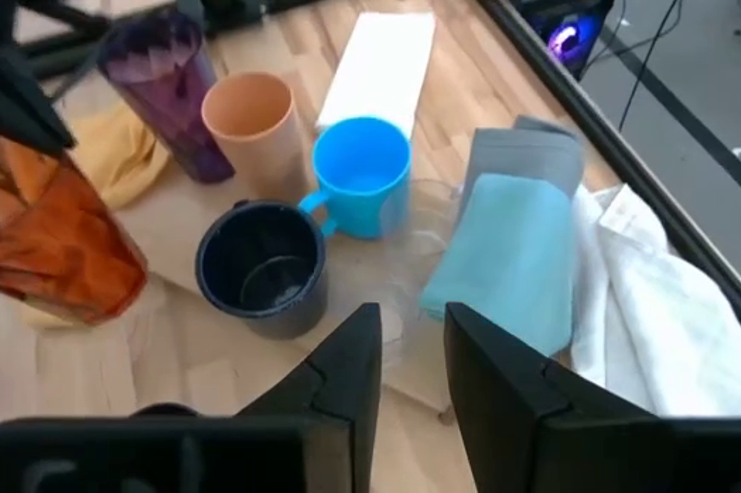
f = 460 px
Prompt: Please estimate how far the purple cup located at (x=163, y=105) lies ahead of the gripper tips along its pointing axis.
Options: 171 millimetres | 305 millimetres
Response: 305 millimetres

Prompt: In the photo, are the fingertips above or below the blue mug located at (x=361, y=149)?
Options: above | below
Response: below

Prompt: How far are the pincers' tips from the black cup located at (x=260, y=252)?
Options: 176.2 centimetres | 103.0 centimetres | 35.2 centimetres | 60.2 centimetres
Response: 35.2 centimetres

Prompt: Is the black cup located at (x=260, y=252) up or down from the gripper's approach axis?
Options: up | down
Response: down

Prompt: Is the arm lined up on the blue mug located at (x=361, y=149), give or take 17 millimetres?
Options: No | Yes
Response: No

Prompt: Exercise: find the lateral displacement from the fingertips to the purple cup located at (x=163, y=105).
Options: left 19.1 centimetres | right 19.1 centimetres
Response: left 19.1 centimetres

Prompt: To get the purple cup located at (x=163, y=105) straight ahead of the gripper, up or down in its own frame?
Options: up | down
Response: up

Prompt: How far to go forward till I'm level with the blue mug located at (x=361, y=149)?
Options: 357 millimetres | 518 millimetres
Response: 357 millimetres

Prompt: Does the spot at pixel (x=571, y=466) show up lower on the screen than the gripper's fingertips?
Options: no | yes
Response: yes

